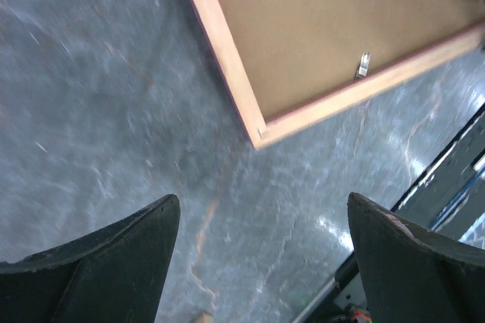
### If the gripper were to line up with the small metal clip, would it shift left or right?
right

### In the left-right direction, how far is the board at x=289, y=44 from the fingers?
right by 21 mm

